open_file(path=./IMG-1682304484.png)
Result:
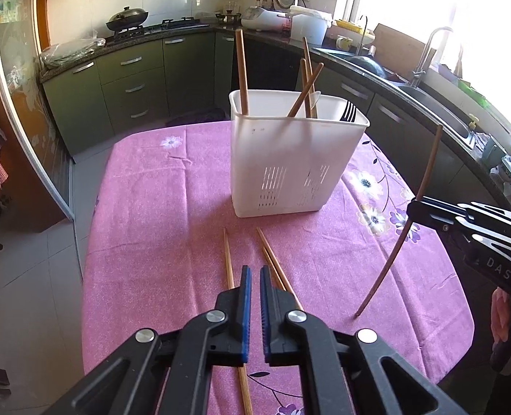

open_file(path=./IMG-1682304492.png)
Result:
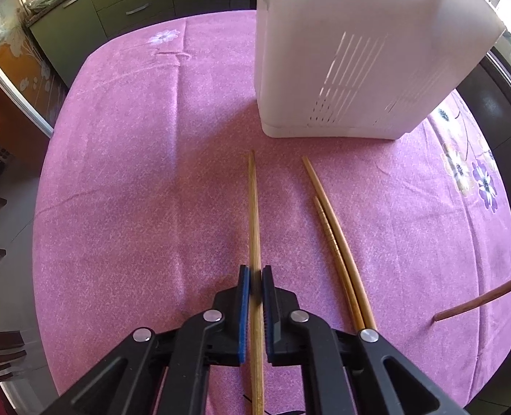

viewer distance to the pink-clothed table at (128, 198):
0.14 meters
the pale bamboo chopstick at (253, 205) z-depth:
0.14 meters
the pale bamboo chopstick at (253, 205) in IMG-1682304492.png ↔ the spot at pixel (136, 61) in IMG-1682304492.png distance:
0.22 meters
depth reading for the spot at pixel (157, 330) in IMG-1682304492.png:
0.12 meters
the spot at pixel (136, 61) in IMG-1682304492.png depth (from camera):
0.19 meters
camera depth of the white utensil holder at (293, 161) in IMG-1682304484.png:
0.23 meters
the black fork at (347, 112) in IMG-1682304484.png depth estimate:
0.23 meters
